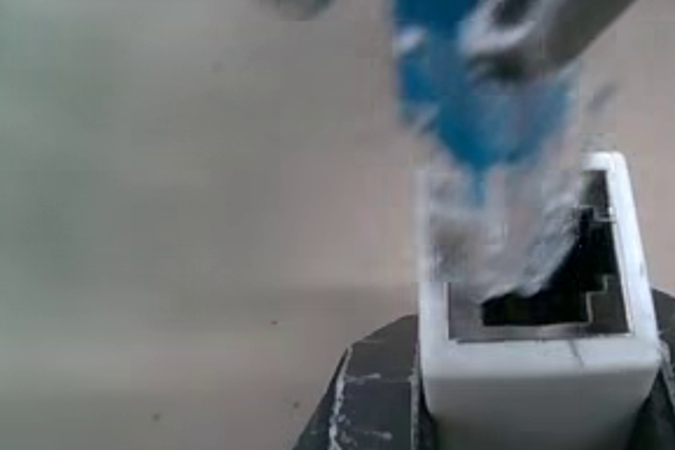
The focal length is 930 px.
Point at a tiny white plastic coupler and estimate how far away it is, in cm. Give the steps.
Pixel: (533, 360)
Opposite edges: (421, 366), (657, 324)
Span in pixels = √((657 − 421)² + (366 − 324)²) = 240 px
Physical span ≈ 1.8 cm
Distance from the camera = focal length × physical span ÷ span in pixels = 930 × 1.8 ÷ 240 = 7.0 cm
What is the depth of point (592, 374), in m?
0.069
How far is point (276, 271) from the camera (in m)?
0.104
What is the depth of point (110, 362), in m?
0.099
